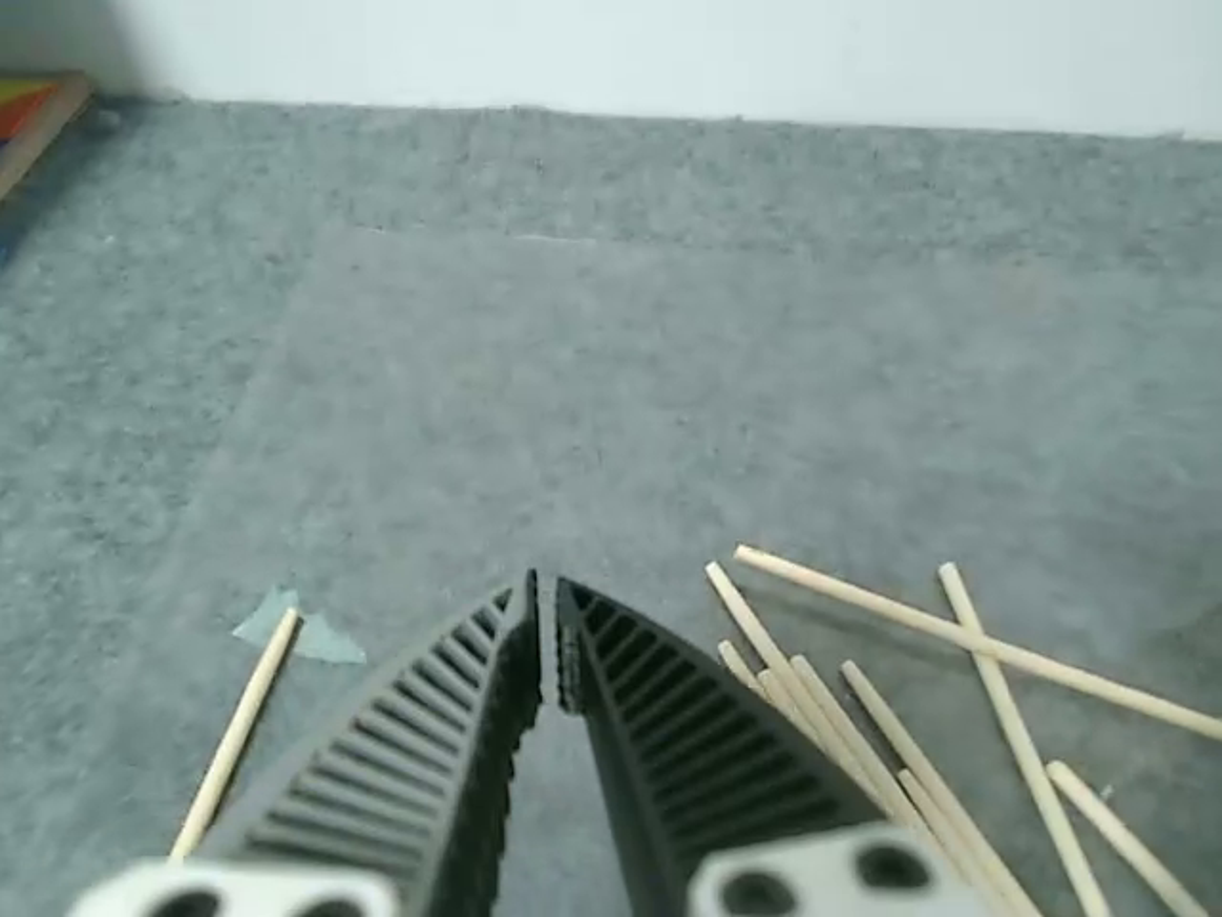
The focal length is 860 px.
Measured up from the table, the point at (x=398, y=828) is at sixteen centimetres.
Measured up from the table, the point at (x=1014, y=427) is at zero centimetres.
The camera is twenty-five centimetres above the table.
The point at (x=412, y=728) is fifteen centimetres above the table.
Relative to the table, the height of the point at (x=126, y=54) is two centimetres.
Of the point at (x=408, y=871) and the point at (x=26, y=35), the point at (x=408, y=871) is higher.
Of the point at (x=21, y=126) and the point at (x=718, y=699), the point at (x=718, y=699) is higher.
